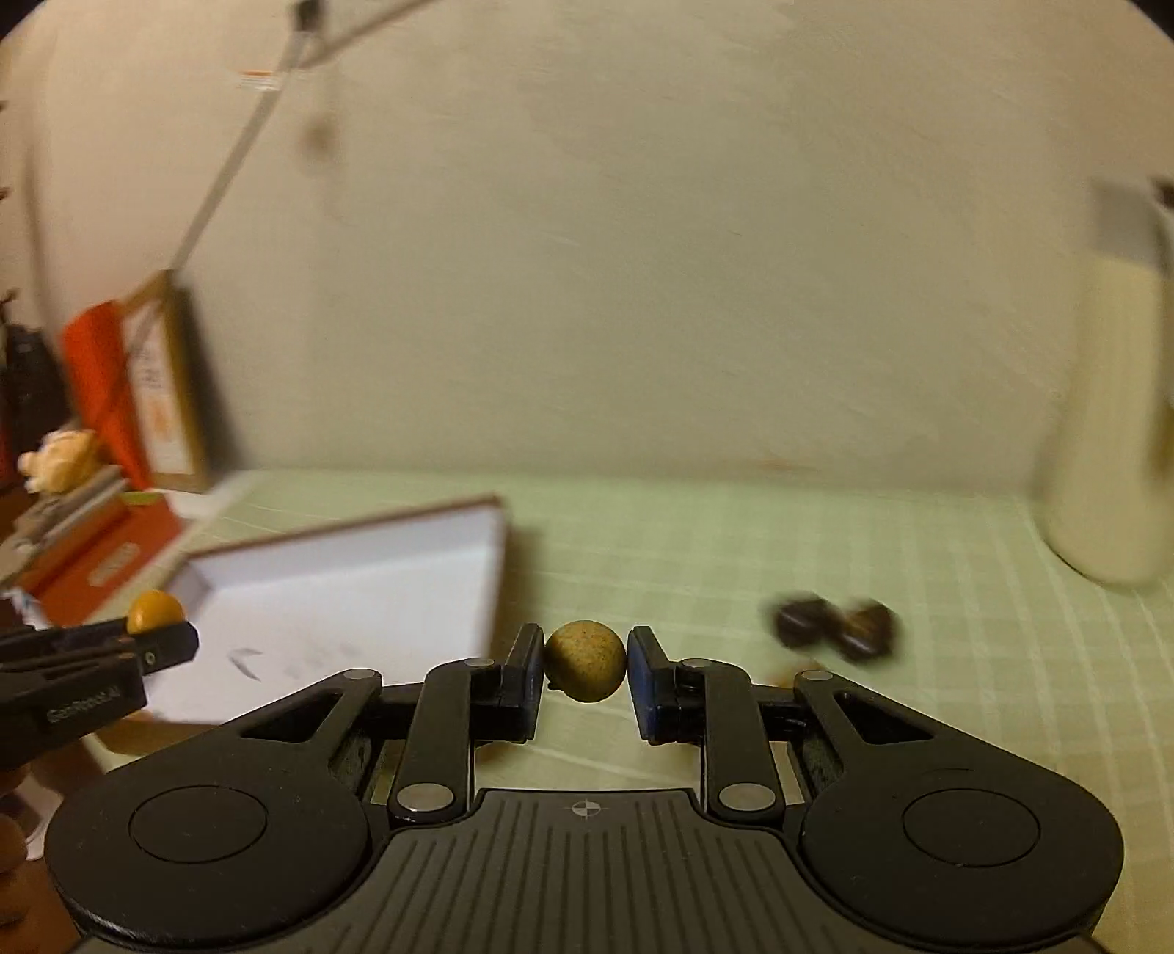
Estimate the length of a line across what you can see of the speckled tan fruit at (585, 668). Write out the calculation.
Actual size: about 1.9 cm
Endpoints: (585, 621), (585, 702)
Size in the image = 702 - 621 = 81 px
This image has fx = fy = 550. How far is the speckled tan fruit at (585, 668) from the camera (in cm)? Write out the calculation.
Depth = focal length * actual size / size in the image = 550 * 1.9 / 81 = 12.9 cm
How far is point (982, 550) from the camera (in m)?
0.317
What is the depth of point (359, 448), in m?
0.635
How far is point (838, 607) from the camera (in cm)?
31.0
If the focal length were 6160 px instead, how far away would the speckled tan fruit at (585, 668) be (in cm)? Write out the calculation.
Depth = focal length * actual size / size in the image = 6160 * 1.9 / 81 = 144.5 cm
